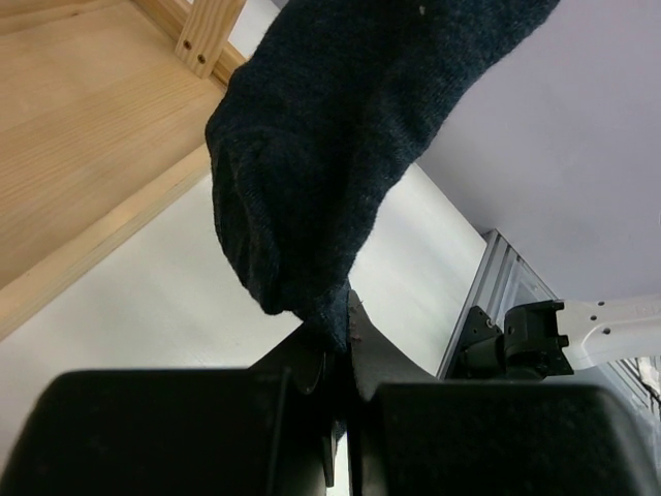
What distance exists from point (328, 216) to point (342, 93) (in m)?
0.026

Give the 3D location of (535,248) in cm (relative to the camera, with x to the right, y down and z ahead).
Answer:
(39.0, 0.0, 78.3)

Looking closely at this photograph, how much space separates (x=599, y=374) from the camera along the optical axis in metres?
0.778

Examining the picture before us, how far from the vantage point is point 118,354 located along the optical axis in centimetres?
33.3

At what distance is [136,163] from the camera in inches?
16.16

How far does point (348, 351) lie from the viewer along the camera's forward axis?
91 mm

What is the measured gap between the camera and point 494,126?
684mm

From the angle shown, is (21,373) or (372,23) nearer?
(372,23)

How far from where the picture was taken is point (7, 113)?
35.9 centimetres

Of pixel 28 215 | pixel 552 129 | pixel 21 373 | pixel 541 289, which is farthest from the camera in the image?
pixel 541 289

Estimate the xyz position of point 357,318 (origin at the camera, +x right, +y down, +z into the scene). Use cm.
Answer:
(0.6, 2.0, 11.4)

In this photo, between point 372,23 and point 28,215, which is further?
point 28,215

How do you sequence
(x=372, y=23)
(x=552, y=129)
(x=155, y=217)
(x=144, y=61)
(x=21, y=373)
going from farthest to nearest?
(x=552, y=129), (x=144, y=61), (x=155, y=217), (x=21, y=373), (x=372, y=23)

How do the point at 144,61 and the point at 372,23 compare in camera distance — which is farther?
the point at 144,61

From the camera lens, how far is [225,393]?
0.111 feet

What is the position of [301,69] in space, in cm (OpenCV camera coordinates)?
(-0.8, -3.9, 8.8)

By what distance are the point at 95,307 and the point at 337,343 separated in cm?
31.9

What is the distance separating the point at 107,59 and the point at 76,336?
12.11 inches

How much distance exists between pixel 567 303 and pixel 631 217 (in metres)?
0.333

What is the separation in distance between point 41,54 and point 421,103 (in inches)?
18.89

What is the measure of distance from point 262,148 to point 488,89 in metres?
0.672

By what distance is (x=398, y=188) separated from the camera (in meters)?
0.663

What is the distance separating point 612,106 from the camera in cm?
59.5
